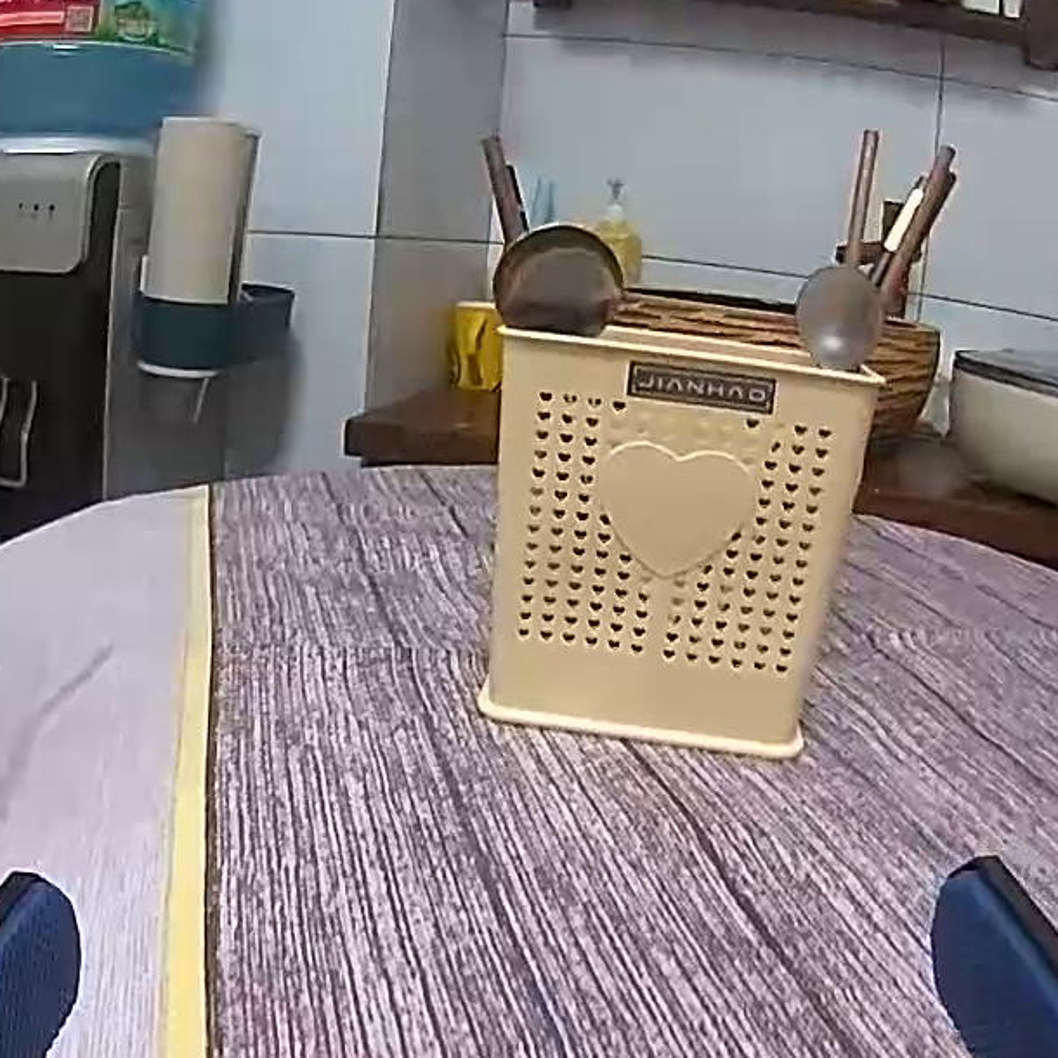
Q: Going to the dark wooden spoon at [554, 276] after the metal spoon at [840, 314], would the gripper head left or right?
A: left
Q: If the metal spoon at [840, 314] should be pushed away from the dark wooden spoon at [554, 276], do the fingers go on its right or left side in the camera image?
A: left
